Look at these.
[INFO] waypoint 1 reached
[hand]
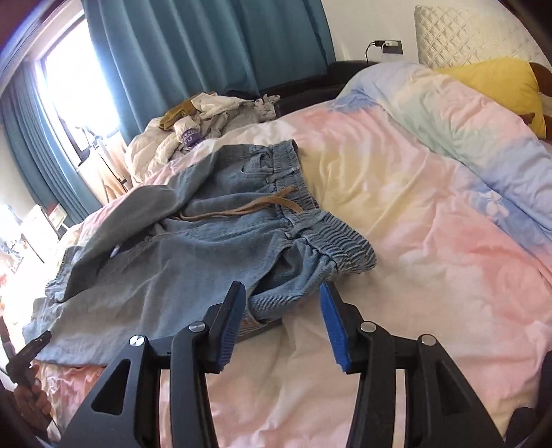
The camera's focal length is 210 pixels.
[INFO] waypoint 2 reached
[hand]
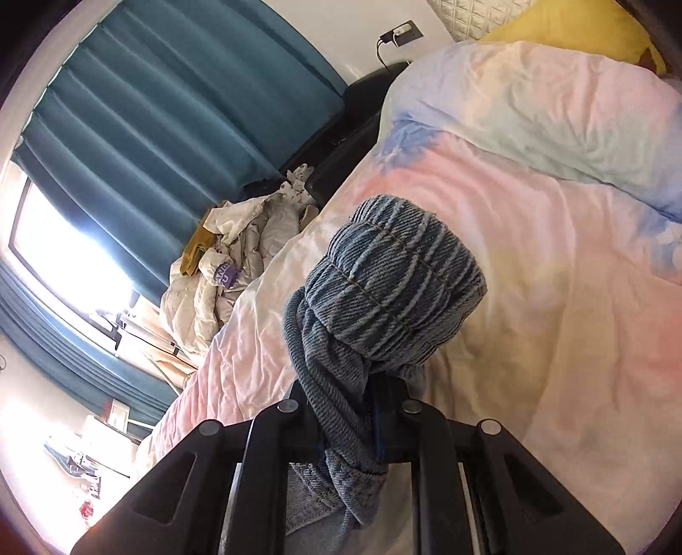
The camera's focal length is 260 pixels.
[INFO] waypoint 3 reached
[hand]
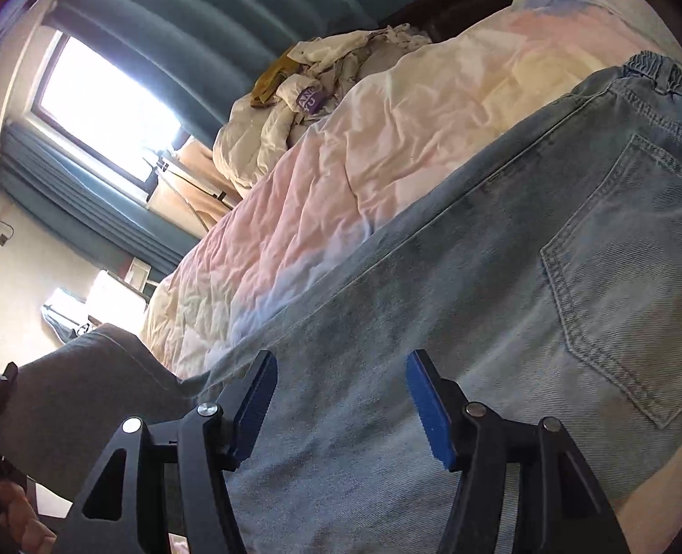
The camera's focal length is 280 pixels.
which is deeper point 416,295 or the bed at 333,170 the bed at 333,170
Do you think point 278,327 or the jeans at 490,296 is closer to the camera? the jeans at 490,296
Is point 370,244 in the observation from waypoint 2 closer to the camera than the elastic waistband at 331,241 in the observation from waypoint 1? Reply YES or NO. YES
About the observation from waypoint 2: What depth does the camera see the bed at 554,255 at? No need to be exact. roughly 8 in
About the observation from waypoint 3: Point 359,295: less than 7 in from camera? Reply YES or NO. NO
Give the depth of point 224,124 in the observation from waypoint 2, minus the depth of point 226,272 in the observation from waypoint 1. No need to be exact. 31 in
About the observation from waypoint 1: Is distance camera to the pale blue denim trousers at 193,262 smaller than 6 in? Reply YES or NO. NO
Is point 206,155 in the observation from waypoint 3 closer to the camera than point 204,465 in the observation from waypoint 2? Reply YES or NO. NO
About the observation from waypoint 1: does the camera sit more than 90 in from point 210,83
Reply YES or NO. NO
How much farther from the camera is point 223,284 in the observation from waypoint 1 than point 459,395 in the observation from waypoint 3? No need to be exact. 7 in
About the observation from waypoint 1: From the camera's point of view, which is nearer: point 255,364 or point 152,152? point 255,364
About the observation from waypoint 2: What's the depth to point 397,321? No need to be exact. roughly 3 in
